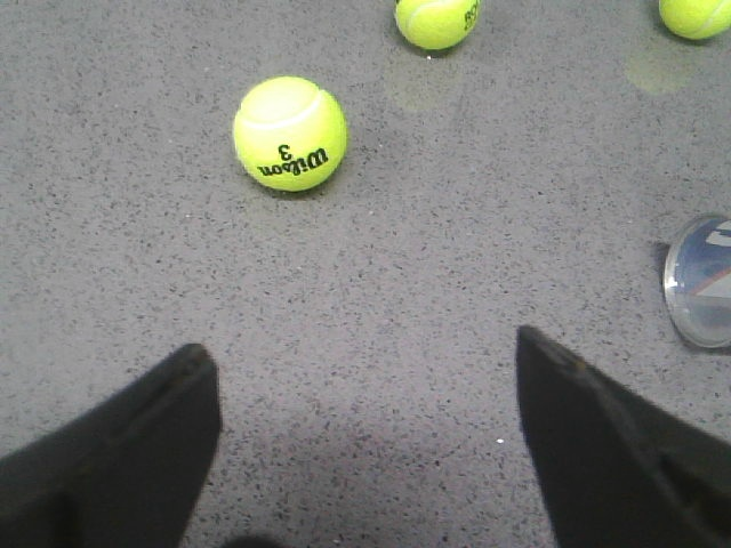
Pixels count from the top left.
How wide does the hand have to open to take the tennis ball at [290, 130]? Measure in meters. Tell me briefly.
To grasp the tennis ball at [290, 130], the gripper must open about 0.066 meters.

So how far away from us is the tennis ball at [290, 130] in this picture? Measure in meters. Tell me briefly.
The estimated depth of the tennis ball at [290, 130] from the camera is 0.312 meters.

